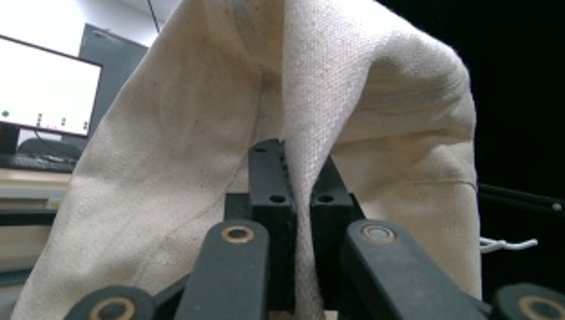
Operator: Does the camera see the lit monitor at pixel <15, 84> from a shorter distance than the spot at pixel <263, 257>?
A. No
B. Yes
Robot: A.
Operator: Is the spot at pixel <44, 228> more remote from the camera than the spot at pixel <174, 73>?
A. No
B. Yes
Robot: B.
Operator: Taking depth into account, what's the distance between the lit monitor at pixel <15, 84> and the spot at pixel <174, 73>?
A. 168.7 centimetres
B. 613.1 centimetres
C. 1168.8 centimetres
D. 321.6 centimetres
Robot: A.
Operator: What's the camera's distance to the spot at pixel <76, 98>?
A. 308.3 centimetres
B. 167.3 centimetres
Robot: B.
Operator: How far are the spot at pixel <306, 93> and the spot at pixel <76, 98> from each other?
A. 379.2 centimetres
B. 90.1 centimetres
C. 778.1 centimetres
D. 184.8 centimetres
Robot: D.
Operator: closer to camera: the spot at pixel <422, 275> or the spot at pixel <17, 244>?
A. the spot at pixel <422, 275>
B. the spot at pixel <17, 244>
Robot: A.
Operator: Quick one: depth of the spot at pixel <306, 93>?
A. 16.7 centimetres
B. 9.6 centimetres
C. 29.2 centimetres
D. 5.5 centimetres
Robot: B.
